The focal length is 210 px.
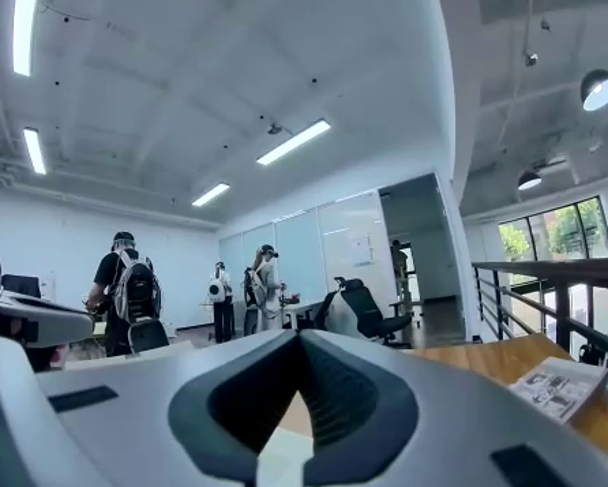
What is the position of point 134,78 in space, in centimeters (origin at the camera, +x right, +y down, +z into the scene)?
(-219.6, -207.6, 168.5)

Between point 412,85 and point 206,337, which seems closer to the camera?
point 412,85

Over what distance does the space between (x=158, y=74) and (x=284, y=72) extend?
1.63 metres

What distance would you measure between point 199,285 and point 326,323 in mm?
3194

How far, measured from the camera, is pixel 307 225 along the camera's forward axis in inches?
141.71

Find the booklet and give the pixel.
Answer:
(562,389)

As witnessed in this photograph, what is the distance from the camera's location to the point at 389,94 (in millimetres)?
2432

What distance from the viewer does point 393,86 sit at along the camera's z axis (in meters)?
2.28

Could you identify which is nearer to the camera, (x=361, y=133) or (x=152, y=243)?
(x=361, y=133)

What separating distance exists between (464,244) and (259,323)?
269.7 cm

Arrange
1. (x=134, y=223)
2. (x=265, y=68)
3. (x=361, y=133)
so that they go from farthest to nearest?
1. (x=134, y=223)
2. (x=361, y=133)
3. (x=265, y=68)

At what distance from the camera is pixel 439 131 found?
91.65 inches

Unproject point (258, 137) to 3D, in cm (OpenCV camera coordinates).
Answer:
(-78.8, -182.1, 320.4)

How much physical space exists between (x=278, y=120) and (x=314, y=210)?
161.1cm

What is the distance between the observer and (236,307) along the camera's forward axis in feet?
14.59

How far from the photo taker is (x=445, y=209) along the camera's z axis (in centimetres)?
235.0

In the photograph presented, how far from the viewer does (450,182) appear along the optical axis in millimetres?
2320

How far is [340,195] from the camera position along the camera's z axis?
10.718 ft
